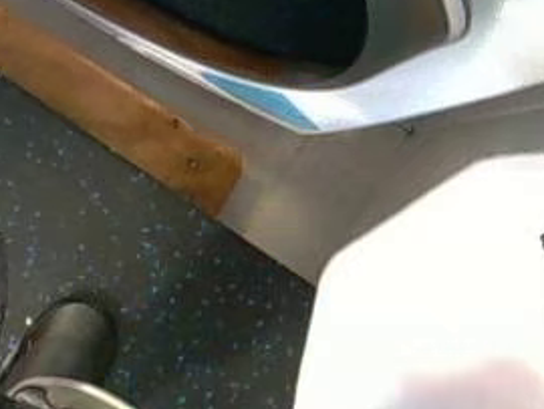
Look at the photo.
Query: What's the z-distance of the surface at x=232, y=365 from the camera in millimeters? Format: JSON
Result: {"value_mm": 675}
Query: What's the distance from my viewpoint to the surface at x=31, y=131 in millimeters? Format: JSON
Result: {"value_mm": 634}
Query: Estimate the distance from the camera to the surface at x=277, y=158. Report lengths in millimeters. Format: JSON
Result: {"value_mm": 834}
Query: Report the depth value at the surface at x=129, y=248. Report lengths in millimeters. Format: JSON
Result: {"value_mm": 654}
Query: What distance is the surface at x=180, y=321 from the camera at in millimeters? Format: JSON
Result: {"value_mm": 665}
